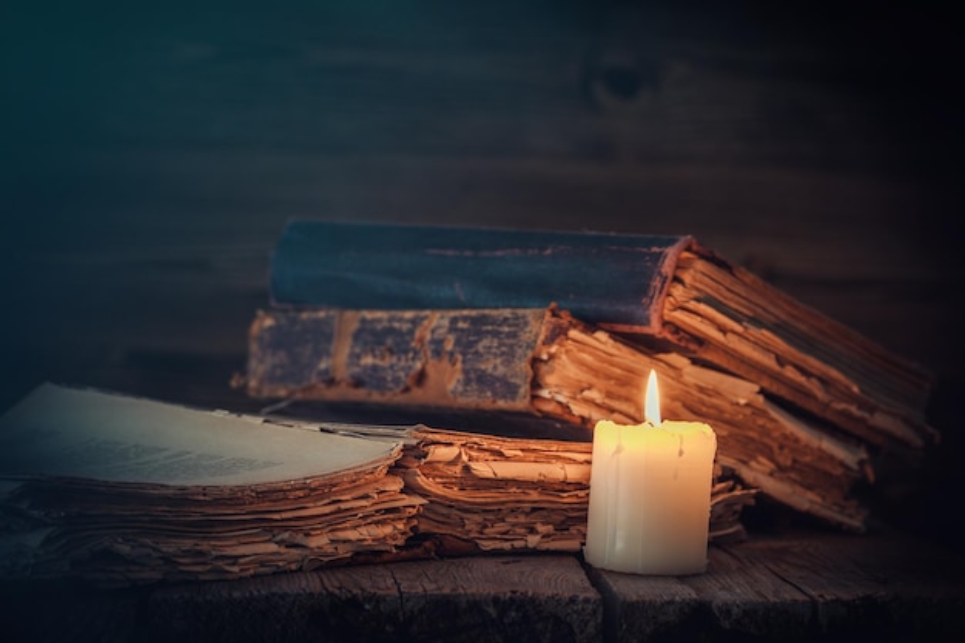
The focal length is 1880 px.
what's the real distance pixel (373, 286) to the old worn book at (617, 304)
[A] 11.1 inches [B] 6.3 inches
[B]

What is the depth value of the old worn book at (617, 304)?
[A] 24.5 inches [B] 36.1 inches
[B]

Distance between the candle flame at (652, 401) and the book spine at (477, 270) please
[A] 9.2 inches [B] 5.9 inches
[B]

